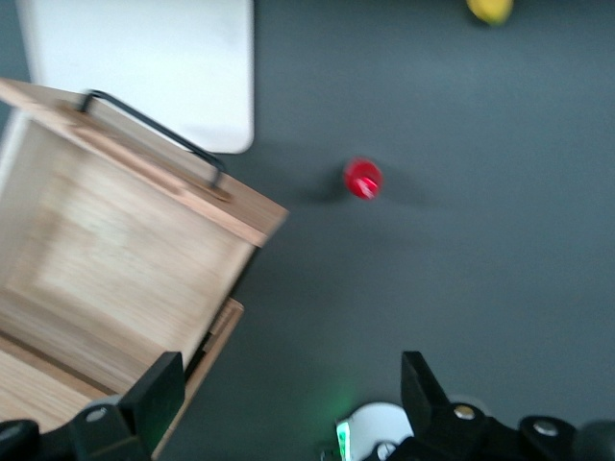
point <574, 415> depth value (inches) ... 28.9
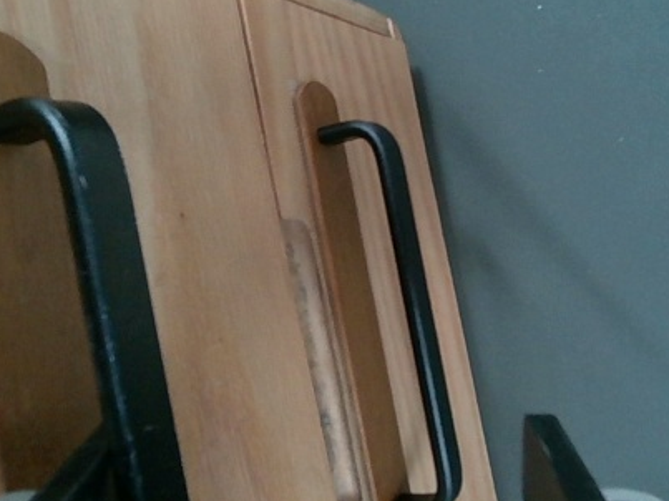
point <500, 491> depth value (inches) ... 15.4
